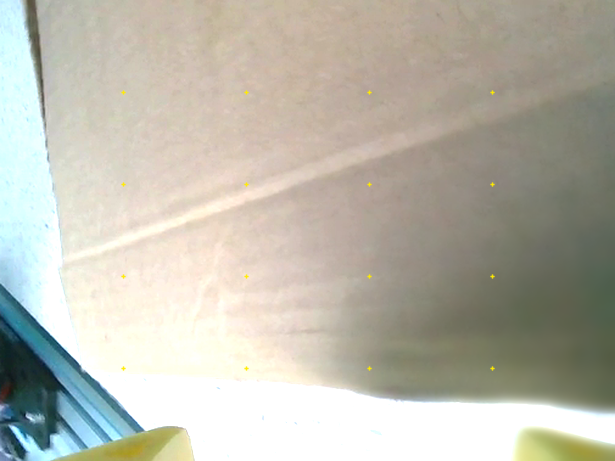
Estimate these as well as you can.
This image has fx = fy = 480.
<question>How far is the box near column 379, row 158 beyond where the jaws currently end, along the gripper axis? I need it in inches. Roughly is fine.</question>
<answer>Roughly 4 inches ahead of the tips.</answer>
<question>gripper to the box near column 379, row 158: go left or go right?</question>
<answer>Easy: right.</answer>
